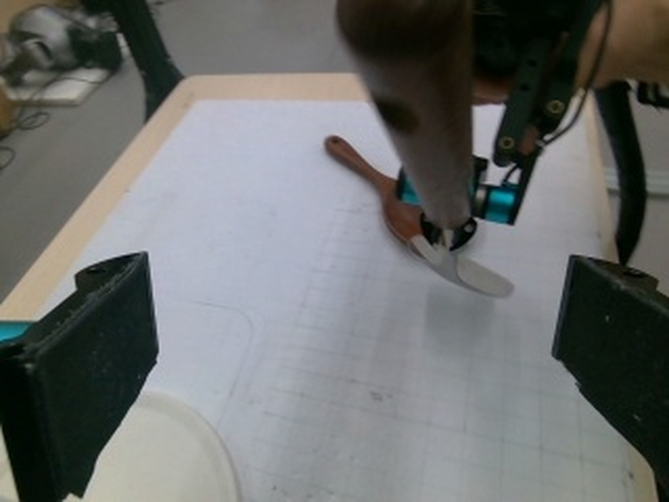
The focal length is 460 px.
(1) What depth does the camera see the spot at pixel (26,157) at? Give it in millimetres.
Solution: about 1799 millimetres
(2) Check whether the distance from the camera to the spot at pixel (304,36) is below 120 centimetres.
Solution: no
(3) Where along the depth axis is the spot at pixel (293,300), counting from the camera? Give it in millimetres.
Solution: about 401 millimetres
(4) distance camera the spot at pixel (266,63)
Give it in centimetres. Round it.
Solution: about 203 centimetres
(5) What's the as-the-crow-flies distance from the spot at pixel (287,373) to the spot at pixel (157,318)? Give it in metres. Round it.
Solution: about 0.14 metres
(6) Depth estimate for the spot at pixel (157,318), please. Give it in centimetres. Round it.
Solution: about 41 centimetres
